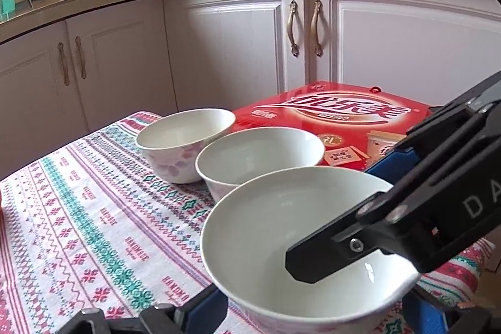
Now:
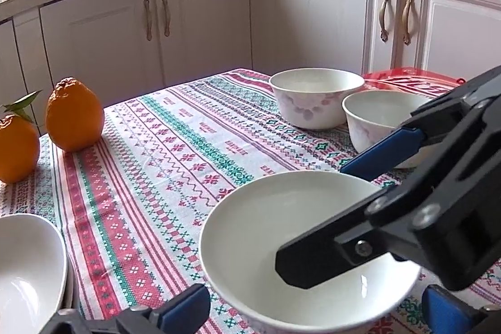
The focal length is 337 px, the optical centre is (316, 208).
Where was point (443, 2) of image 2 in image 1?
[353, 6]
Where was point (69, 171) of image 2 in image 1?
out of view
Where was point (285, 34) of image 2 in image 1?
[201, 61]
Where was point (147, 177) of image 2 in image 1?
[29, 260]
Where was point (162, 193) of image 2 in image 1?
[38, 278]
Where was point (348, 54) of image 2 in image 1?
[262, 76]
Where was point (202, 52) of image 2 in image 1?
[122, 90]
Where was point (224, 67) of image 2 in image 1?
[146, 102]
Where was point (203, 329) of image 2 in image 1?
out of view
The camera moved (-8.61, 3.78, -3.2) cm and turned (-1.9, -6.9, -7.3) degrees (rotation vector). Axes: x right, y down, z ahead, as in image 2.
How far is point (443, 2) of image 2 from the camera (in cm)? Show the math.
Same point in image 1: (353, 6)
Lens distortion: too large to triangulate
Depth ≈ 64.9 cm
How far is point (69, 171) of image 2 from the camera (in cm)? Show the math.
Same point in image 1: out of view, so can't triangulate
Depth ≈ 30.8 cm
